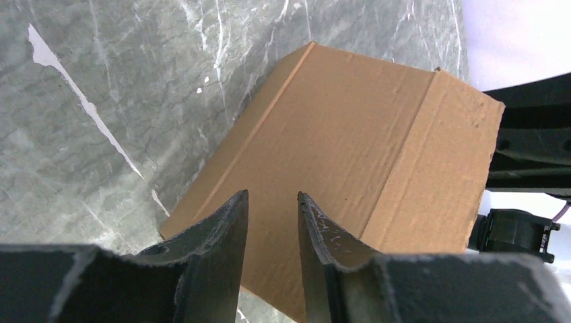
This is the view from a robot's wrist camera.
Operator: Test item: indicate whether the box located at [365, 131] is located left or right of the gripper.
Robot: right
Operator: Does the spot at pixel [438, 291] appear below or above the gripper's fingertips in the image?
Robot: below
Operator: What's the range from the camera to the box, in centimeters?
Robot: 18.3
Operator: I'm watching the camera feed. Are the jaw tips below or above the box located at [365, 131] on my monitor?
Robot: below
